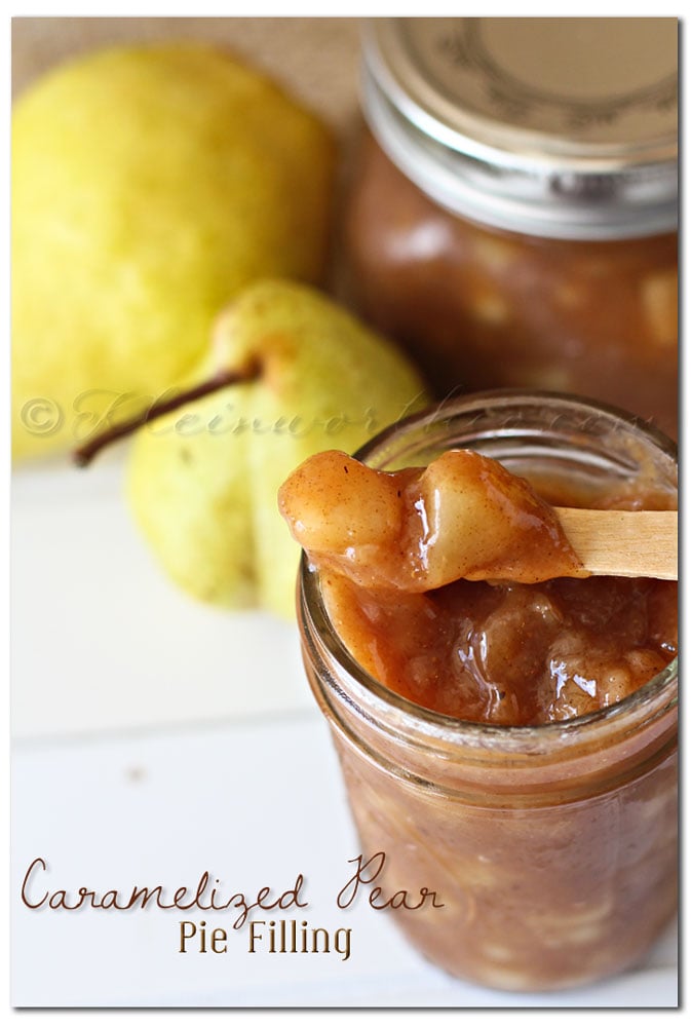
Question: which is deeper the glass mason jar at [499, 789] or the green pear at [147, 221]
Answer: The green pear

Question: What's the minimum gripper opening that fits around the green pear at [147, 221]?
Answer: 7.1 centimetres

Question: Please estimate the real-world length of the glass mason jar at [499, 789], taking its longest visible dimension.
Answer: 9.8 centimetres

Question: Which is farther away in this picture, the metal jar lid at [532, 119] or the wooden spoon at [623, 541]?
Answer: The metal jar lid

